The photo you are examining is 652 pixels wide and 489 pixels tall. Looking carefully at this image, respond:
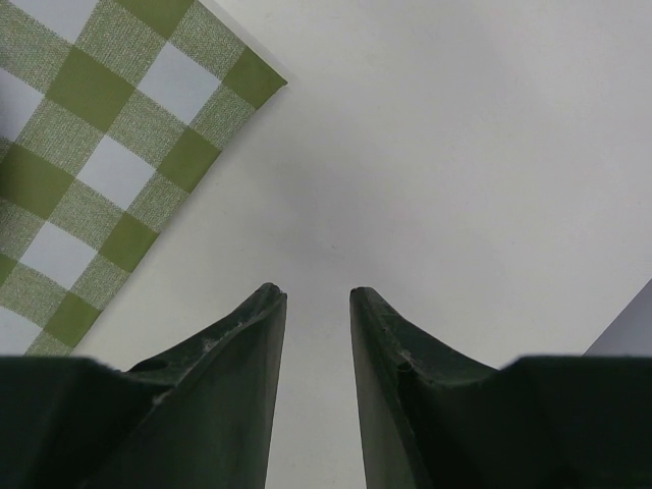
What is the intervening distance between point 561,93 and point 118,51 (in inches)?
9.59

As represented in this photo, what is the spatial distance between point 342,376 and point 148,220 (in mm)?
167

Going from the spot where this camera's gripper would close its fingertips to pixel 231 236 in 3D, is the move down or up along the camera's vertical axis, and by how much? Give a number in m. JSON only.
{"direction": "up", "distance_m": 0.023}

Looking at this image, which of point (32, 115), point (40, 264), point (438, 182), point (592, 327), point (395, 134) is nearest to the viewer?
point (32, 115)

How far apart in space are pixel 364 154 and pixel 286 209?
0.167ft

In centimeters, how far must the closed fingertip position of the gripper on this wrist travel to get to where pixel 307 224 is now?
7.6

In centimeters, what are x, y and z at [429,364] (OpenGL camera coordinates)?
(2.0, -2.2, -7.3)

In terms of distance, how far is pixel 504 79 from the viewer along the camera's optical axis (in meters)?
0.225

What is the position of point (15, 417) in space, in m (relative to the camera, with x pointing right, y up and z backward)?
(-0.024, -0.013, -0.031)

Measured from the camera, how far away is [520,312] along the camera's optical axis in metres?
0.311

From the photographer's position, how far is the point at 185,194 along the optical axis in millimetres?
180

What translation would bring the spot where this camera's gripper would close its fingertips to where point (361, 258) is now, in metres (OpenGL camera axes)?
(0.026, 0.010, -0.091)

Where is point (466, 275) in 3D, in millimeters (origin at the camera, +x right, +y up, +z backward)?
(100, -21, -276)

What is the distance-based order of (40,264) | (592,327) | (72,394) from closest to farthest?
(72,394)
(40,264)
(592,327)

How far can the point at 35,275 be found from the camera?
18.2 cm

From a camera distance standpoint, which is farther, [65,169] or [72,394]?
[65,169]

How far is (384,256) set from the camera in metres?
0.245

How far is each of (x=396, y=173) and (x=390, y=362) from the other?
16.5 cm

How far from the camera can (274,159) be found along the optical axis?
7.84 inches

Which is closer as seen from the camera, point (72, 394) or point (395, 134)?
point (72, 394)

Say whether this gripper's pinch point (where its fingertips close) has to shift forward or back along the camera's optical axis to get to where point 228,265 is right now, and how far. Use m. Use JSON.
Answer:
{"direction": "forward", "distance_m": 0.065}

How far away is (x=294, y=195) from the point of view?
0.690ft

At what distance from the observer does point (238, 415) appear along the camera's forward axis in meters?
0.073

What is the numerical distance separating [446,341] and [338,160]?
0.167m

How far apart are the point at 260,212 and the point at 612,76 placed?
0.786 ft

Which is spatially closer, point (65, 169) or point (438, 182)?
point (65, 169)

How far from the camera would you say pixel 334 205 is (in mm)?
220
